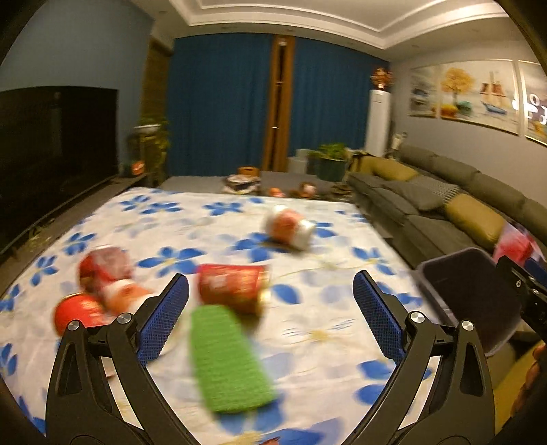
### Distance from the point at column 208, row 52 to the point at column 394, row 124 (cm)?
319.9 cm

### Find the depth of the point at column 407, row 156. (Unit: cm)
229.2 cm

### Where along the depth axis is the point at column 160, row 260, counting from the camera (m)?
0.318 m

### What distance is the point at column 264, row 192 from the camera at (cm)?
129.5 cm

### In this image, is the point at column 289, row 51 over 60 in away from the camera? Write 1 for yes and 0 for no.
1

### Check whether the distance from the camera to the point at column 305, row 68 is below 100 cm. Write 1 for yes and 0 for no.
0

